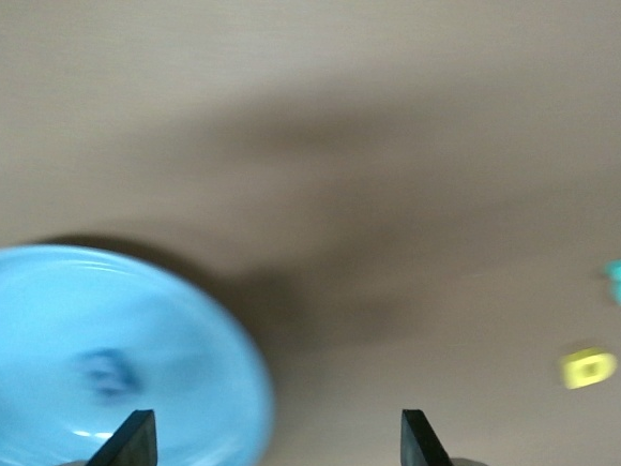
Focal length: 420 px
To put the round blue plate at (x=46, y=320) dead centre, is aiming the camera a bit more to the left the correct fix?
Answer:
yes
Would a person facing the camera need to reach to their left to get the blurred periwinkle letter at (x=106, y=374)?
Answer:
no
